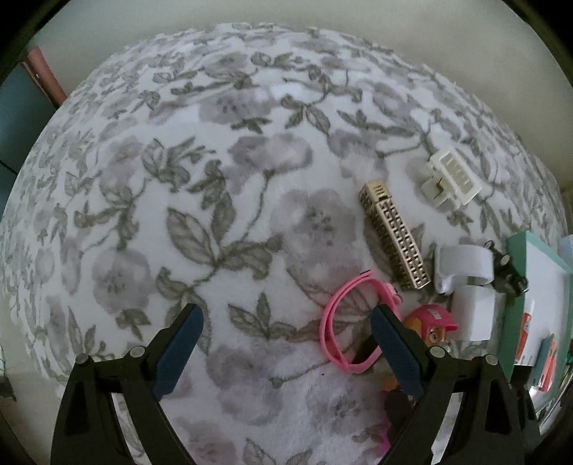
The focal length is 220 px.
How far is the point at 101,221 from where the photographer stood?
151 millimetres

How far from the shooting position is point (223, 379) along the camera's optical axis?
12.4 cm

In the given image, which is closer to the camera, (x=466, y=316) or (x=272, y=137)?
(x=466, y=316)

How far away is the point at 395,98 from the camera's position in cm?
18.8

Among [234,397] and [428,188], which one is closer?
[234,397]

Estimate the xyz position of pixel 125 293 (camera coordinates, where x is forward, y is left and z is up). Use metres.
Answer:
(0.137, 0.126, -0.037)

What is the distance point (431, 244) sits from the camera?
0.486ft

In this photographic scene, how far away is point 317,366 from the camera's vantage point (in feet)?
0.420

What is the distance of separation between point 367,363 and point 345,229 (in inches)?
3.59

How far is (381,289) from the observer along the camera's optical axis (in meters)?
0.134

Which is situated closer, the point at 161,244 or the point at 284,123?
the point at 161,244

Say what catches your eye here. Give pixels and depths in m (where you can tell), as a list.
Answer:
- gold hair clip (394, 235): 0.130 m
- floral blanket (214, 178): 0.160 m
- pink ring (353, 323)

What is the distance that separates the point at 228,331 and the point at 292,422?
81 millimetres

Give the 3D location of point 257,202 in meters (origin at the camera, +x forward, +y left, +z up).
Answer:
(0.155, 0.020, 0.031)

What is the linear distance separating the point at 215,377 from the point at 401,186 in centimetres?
20.2

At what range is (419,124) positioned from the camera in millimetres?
178

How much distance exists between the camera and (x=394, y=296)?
0.411 feet

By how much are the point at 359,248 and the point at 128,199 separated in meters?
0.196
